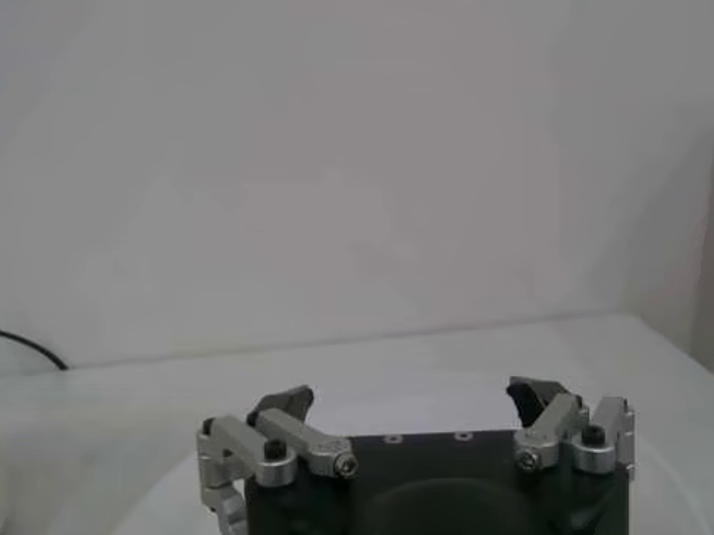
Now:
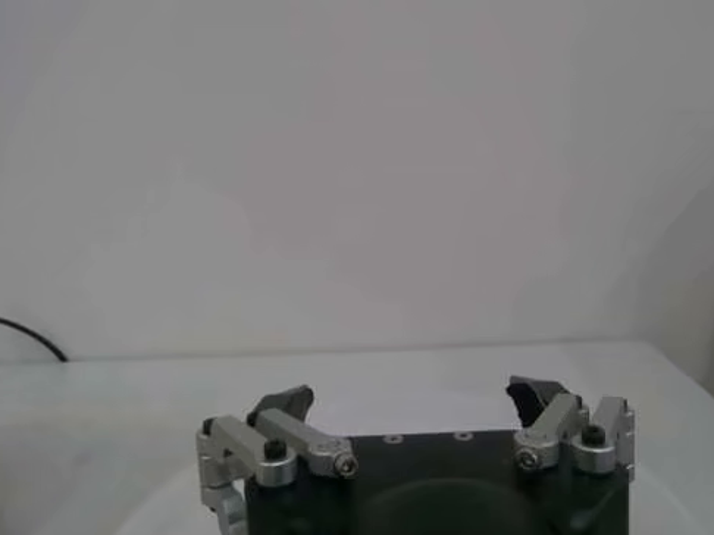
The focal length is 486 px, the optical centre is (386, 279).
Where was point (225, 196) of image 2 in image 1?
[212, 197]
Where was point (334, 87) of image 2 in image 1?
[311, 83]
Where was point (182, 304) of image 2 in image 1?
[177, 306]
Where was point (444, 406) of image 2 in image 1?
[436, 386]
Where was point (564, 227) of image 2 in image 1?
[545, 207]
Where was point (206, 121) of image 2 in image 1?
[189, 124]
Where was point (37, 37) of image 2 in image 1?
[17, 51]
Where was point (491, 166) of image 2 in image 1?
[470, 152]
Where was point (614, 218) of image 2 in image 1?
[593, 195]
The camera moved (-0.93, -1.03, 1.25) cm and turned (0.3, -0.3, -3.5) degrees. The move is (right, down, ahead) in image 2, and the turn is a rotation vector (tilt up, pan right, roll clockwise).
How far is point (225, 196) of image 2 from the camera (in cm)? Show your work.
In image 1: (212, 197)
Lens distortion: small
Without the rotation = (212, 197) rotated by (-0.3, 0.3, 3.5) degrees = (220, 189)
Shift in y = 189 − 196 = -7 px, too small to triangulate
Estimated depth ≈ 54.9 cm
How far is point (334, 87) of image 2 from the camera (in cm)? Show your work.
In image 1: (311, 83)
Lens distortion: small
Without the rotation = (311, 83) rotated by (-0.3, 0.3, 3.5) degrees = (326, 82)
Shift in x = 326 − 334 = -8 px, too small to triangulate
Estimated depth ≈ 50.7 cm
